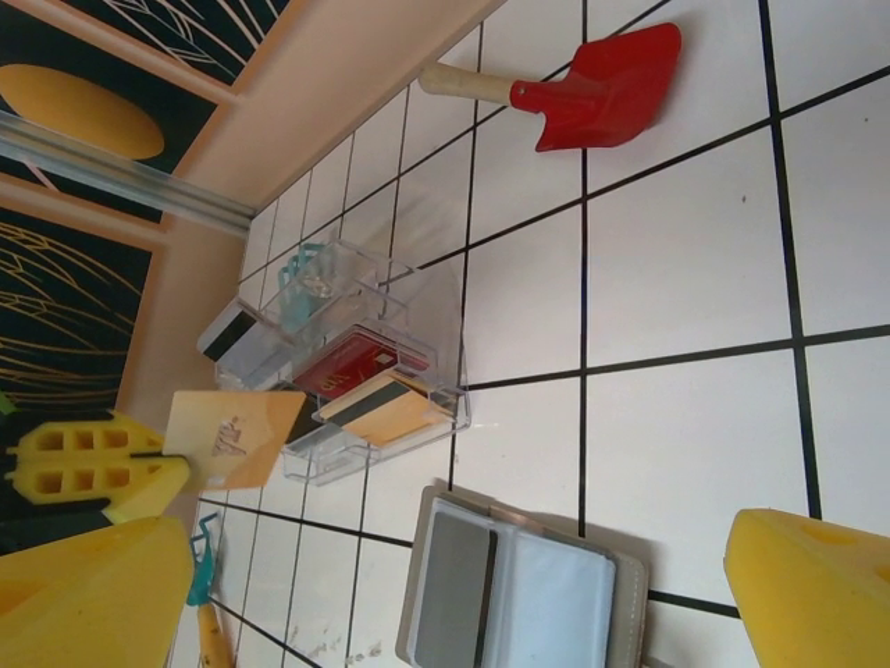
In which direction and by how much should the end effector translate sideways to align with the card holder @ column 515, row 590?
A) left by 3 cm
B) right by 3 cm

B) right by 3 cm

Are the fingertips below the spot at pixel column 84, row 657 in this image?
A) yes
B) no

B) no

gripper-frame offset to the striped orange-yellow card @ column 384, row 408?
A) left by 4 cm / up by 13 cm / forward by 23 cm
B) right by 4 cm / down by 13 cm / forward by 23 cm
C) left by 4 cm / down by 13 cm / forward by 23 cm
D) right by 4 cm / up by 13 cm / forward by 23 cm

C) left by 4 cm / down by 13 cm / forward by 23 cm

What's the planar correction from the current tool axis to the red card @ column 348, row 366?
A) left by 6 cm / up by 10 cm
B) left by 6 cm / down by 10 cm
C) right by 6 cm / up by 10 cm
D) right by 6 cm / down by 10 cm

B) left by 6 cm / down by 10 cm

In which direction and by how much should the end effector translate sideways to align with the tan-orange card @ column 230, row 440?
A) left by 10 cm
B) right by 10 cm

A) left by 10 cm

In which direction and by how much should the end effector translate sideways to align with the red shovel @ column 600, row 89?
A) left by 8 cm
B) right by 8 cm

B) right by 8 cm

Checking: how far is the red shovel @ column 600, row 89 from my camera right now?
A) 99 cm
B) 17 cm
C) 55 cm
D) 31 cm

D) 31 cm

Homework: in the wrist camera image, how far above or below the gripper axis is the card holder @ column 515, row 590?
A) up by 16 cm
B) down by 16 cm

B) down by 16 cm

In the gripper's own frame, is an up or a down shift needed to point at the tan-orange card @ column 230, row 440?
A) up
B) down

B) down

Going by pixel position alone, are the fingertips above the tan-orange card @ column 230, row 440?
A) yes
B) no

B) no

